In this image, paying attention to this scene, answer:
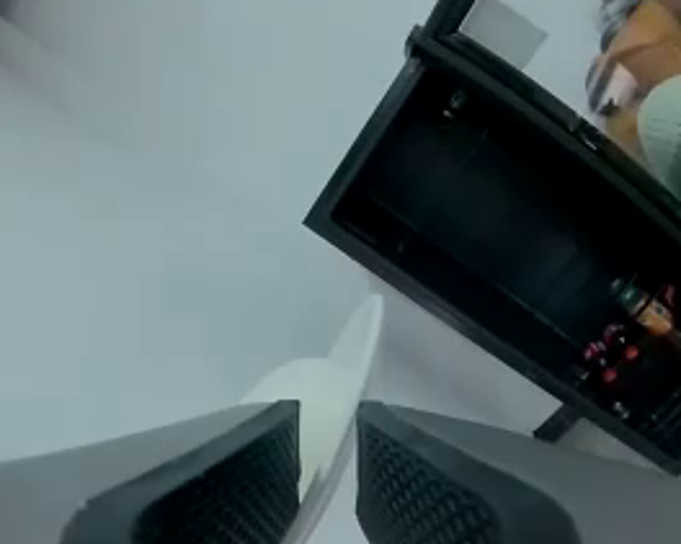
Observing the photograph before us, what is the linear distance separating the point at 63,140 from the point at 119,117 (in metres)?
0.21

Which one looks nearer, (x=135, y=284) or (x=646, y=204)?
(x=646, y=204)

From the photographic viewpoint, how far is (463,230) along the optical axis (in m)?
0.91

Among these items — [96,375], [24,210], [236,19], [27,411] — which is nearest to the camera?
[27,411]

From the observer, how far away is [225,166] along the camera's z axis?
44.60 inches

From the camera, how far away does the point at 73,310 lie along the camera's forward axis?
63.9 cm

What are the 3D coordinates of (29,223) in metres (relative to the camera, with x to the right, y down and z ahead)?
(-0.685, -0.091, 0.714)

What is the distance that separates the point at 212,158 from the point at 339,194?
0.68 metres

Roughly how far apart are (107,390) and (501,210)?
88.3 cm

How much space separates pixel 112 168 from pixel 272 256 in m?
0.58

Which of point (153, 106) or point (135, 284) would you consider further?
point (153, 106)

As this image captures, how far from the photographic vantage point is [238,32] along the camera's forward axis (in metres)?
0.99

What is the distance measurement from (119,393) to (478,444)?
65.0 cm

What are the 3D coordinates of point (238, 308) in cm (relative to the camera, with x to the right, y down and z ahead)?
(-24.9, 9.1, 94.1)

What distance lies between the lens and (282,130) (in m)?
1.06

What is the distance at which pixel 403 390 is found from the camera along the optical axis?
1.08m

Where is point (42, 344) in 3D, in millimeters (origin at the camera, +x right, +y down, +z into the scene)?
(-486, 132, 548)

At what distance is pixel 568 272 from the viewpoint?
34.95 inches

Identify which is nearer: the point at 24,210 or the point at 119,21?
the point at 24,210

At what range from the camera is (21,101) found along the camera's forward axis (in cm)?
104.6

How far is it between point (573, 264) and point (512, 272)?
15.5 cm

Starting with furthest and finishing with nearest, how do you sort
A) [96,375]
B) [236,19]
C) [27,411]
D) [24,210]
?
[236,19], [24,210], [96,375], [27,411]

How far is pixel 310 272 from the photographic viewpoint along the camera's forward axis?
1188 mm
